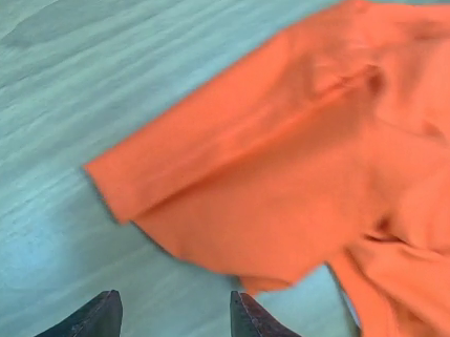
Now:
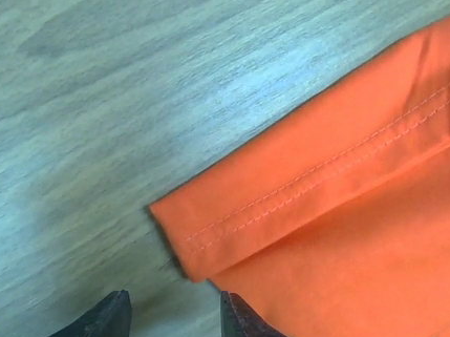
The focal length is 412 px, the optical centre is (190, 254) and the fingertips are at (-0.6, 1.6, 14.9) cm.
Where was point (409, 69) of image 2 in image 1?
[281, 55]
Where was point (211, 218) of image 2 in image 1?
[131, 173]
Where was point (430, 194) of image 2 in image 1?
[298, 147]
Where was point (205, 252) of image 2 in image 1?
[127, 200]
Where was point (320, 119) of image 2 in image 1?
[214, 95]
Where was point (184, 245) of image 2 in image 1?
[111, 195]
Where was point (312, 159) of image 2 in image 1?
[208, 125]
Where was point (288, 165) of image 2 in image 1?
[191, 131]
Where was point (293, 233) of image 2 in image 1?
[195, 182]
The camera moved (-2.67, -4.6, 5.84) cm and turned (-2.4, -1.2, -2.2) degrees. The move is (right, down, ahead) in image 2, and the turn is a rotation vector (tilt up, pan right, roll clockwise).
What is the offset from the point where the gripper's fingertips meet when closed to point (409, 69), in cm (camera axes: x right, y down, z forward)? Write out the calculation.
Same point in image 1: (281, 55)
Lens distortion: small
With the camera's turn undone = (281, 55) rotated by (2.4, 1.2, 2.2) degrees = (300, 36)
Parallax in x = 300 - 409 = -109 px
Pixels from centre = 300 - 190 = 110 px
Depth = (focal length · move right - pixels from centre · move ahead) / parallax = (412 · (-2.67) - 110 · 5.84) / (-109) = (-1100.04 - 642.4) / (-109) = -1742.44 / (-109) = 16.0 cm
Right of the camera = (x - centre x) · depth / focal length = (409 - 190) · 16.0 / 412 = 8.5 cm
Down from the camera = (y - centre y) · depth / focal length = (69 - 254) · 16.0 / 412 = -7.2 cm
From the fingertips = (right, down, depth) - fingertips = (8.5, -7.2, 16.0) - (-0.6, 1.6, 14.9) = (9.1, -8.8, 1.1) cm
Is that point where the fingertips would close? no
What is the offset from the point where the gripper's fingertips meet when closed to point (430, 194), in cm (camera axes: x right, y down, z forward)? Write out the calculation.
Same point in image 1: (298, 147)
Lens distortion: small
With the camera's turn undone = (298, 147) rotated by (2.4, 1.2, 2.2) degrees = (313, 132)
Parallax in x = 313 - 430 = -117 px
Pixels from centre = 313 - 190 = 123 px
Depth = (focal length · move right - pixels from centre · move ahead) / parallax = (412 · (-2.67) - 123 · 5.84) / (-117) = (-1100.04 - 718.32) / (-117) = -1818.36 / (-117) = 15.5 cm
Right of the camera = (x - centre x) · depth / focal length = (430 - 190) · 15.5 / 412 = 9.0 cm
Down from the camera = (y - centre y) · depth / focal length = (194 - 254) · 15.5 / 412 = -2.3 cm
From the fingertips = (right, down, depth) - fingertips = (9.0, -2.3, 15.5) - (-0.6, 1.6, 14.9) = (9.6, -3.9, 0.6) cm
Is that point where the fingertips would close? no
